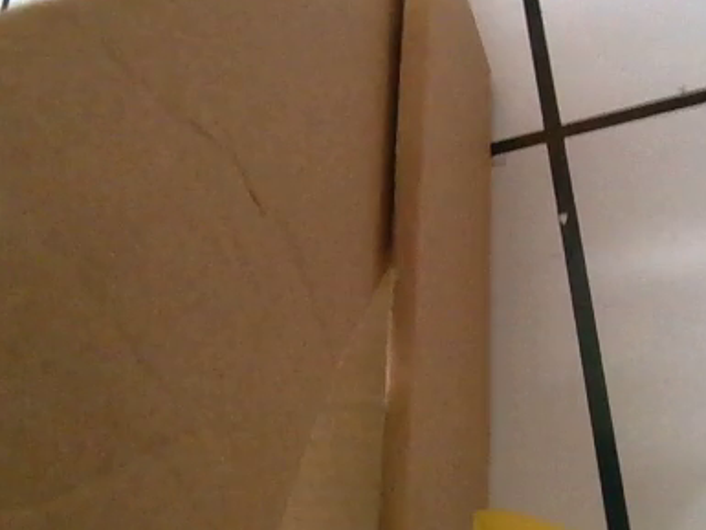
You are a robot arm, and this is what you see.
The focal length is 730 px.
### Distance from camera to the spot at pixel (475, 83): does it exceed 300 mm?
No.

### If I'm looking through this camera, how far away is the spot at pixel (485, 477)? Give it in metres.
The spot at pixel (485, 477) sits about 0.14 m away.

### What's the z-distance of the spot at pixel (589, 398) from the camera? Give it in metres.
Estimated at 0.14 m.

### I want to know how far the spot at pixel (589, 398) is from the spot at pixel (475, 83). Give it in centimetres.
Close to 7 cm.

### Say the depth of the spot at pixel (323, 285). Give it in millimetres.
Estimated at 90 mm.

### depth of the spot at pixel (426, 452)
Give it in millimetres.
I'd say 106 mm.

